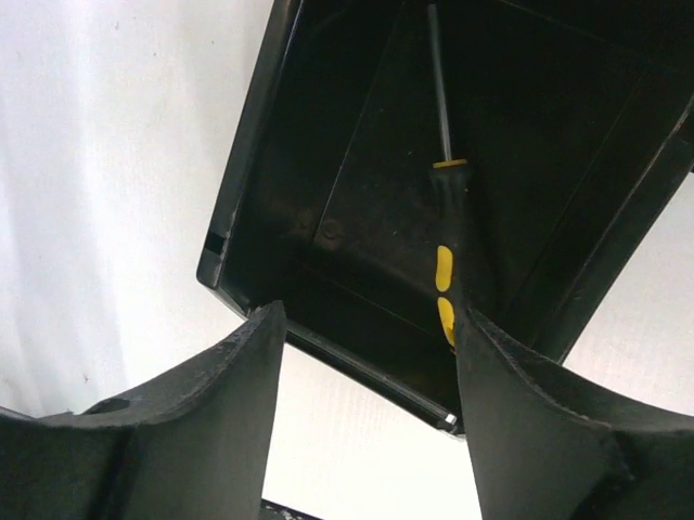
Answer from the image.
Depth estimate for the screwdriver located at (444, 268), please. about 0.194 m
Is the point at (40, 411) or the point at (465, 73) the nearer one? the point at (465, 73)
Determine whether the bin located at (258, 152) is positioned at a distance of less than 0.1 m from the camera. no
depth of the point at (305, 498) about 0.285 m
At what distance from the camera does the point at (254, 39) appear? about 0.218 m
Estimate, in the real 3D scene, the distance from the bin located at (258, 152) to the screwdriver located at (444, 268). about 0.087 m
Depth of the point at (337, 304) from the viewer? about 0.220 m
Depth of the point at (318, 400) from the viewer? about 0.261 m
